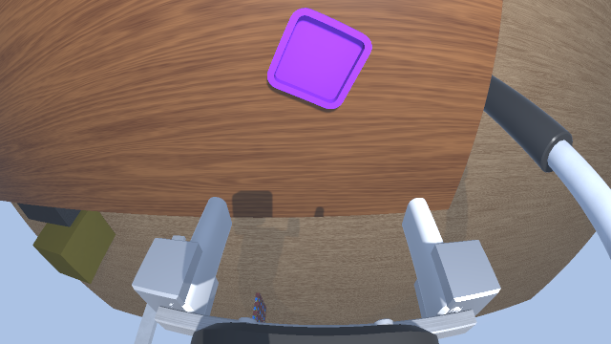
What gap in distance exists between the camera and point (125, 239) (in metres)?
2.105

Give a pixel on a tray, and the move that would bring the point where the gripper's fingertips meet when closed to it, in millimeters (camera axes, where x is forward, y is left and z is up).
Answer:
[318,58], offset (152, -9, 142)

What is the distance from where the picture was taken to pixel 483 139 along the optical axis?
133.1 centimetres

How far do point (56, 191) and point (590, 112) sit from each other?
2.959m

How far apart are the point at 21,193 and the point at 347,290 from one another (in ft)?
8.815

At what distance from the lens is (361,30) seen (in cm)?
24.4

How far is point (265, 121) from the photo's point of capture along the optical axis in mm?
317

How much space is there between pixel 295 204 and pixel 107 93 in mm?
338

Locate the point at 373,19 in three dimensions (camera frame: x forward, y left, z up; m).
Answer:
(0.236, -0.073, 0.162)

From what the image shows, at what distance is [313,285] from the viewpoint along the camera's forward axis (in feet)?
7.903

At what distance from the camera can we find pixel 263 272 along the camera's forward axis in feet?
7.470

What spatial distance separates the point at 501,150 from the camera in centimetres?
137.0

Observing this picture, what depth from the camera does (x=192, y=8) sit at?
0.226 meters

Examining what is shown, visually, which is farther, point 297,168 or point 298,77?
point 297,168

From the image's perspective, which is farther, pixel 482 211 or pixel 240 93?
pixel 482 211

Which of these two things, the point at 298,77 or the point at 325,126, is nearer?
the point at 298,77

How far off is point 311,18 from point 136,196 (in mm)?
418

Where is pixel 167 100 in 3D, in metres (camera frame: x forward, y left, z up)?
(0.297, 0.181, 0.093)
